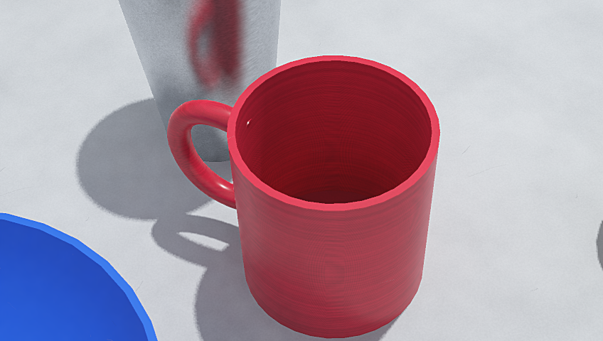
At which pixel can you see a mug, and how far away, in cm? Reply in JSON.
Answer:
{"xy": [324, 158], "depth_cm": 40.5}

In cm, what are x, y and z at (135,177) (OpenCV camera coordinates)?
(-7.9, 0.3, 43.6)

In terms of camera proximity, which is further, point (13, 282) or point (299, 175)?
point (299, 175)

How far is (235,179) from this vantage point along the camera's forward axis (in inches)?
13.35

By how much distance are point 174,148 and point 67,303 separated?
0.08 m

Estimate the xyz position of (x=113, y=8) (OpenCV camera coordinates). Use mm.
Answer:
(-106, -91, 518)

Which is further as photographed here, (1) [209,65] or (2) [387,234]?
(1) [209,65]

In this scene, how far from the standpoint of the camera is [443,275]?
15.56 inches

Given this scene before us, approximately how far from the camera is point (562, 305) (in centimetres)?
38.4

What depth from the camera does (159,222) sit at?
1.371ft

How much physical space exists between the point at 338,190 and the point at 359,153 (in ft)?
0.09

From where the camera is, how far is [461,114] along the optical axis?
45.7 centimetres

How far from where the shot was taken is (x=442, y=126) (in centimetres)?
45.2

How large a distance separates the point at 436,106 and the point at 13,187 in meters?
0.21

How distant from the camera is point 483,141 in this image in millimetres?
445

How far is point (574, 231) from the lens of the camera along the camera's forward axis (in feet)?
1.34

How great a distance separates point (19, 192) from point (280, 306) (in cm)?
14.5

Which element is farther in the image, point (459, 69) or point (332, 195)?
point (459, 69)
